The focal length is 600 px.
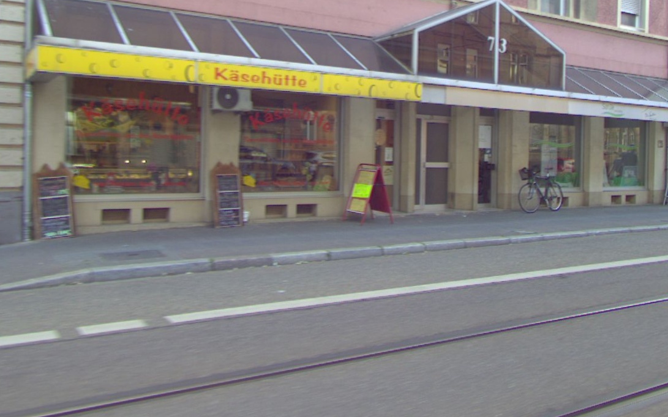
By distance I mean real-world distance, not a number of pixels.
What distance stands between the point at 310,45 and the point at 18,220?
18.9 ft

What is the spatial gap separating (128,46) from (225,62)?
151cm

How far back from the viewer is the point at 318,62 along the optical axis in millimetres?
10222

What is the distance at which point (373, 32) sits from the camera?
496 inches

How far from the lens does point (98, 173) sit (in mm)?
12325

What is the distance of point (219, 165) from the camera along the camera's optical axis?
11006 millimetres

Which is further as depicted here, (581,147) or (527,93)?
(581,147)

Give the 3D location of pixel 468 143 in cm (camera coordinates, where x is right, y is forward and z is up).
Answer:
(325, 1476, 153)

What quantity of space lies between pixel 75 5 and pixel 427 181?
9094 mm

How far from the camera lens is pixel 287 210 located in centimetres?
1214

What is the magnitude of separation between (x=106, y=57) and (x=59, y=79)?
1670 mm

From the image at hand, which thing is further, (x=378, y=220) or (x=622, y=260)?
(x=378, y=220)

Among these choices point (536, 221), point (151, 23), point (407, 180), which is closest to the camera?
point (151, 23)

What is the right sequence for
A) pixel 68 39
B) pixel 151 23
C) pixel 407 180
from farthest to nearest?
pixel 407 180
pixel 151 23
pixel 68 39

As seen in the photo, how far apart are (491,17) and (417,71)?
7.80 ft

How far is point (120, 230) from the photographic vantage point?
1001 centimetres

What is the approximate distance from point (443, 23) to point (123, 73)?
8.04m

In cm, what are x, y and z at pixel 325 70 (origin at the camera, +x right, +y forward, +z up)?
(-15, 1025, 230)

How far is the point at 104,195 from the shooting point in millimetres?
10155

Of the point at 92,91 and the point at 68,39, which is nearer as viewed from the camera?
the point at 68,39

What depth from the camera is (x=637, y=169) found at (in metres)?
19.1

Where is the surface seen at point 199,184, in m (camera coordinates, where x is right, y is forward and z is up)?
(-2.52, 11.13, 0.44)

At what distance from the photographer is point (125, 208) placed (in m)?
10.5
